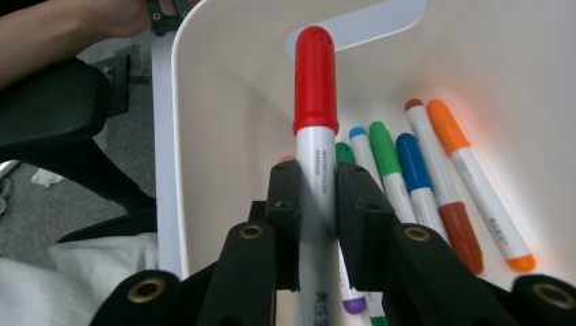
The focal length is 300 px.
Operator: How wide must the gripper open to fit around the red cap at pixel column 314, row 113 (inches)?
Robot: Approximately 0.6 in.
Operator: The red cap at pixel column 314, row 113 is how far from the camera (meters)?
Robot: Looks like 0.101 m.
